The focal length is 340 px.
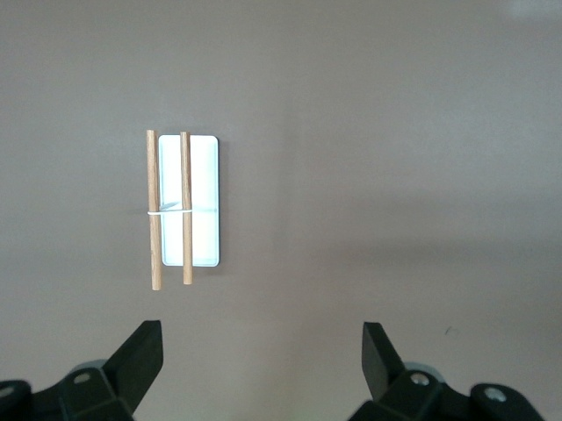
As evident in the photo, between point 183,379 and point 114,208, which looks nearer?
point 114,208

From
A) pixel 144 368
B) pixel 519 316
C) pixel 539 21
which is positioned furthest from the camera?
pixel 519 316

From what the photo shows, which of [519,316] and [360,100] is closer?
[360,100]

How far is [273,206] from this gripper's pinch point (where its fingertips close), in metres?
0.467

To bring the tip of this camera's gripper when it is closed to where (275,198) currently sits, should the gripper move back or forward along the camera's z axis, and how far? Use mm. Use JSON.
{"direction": "forward", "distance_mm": 459}

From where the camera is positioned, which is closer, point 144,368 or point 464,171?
point 144,368

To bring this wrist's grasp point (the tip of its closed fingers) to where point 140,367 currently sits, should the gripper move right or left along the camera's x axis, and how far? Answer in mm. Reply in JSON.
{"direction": "left", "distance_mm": 45}

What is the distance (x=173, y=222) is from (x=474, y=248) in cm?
56.0

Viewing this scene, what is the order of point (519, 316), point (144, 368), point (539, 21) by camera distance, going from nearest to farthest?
point (144, 368)
point (539, 21)
point (519, 316)

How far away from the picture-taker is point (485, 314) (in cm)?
64.9

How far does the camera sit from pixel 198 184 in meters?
0.610

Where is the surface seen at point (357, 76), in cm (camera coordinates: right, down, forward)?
(13.0, -24.2, 59.7)

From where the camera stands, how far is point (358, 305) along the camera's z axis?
648 mm

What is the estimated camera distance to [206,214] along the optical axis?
61.7cm

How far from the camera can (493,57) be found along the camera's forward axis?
592 millimetres

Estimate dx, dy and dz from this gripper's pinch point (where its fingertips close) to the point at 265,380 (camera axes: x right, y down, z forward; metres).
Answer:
(-0.025, 0.265, 0.502)

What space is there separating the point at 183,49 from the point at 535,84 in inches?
24.57

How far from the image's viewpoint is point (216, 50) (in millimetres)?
592

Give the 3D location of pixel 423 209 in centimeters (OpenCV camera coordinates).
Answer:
(25.8, -0.9, 62.5)

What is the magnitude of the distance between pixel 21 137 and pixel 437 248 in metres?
0.789

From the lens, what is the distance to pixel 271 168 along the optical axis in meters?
0.616

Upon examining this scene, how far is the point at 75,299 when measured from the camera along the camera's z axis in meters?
0.647

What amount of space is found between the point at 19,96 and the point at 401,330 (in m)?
0.823

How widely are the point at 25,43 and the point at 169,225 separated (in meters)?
0.403

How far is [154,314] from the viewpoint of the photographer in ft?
2.135

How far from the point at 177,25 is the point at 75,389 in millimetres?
629

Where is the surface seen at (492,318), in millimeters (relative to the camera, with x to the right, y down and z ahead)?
(402, 202, 650)
